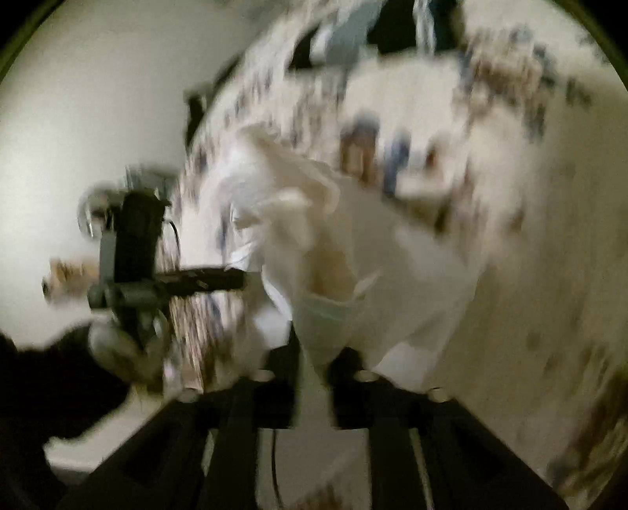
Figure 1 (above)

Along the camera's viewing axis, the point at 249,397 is 7.0cm out.
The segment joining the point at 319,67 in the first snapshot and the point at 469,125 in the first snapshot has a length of 25.3cm.
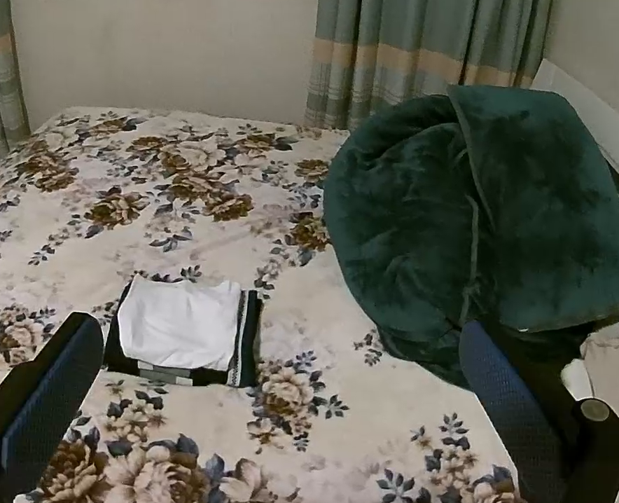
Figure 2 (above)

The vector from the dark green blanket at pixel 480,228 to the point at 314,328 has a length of 43.9cm.
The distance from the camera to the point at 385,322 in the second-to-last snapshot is 15.2cm.
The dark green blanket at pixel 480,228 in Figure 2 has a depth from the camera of 92.9cm.
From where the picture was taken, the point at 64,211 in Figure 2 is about 111.4cm away.
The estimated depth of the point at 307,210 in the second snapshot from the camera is 122.8cm.
